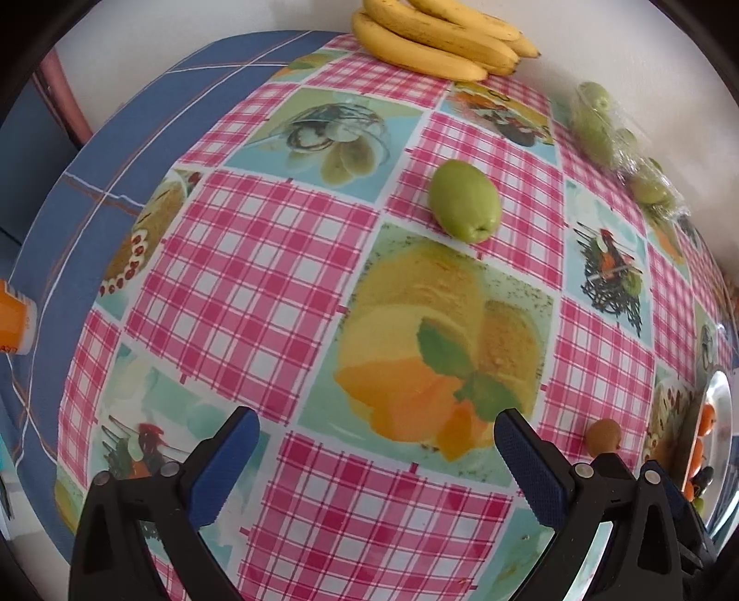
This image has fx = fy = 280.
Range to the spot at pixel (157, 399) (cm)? 11.7 centimeters
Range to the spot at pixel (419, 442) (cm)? 12.5 centimeters
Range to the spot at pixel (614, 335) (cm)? 15.0 centimeters
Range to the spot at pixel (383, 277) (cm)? 14.4 centimeters
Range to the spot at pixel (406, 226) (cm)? 15.3 centimeters
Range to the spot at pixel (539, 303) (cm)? 14.9 centimeters
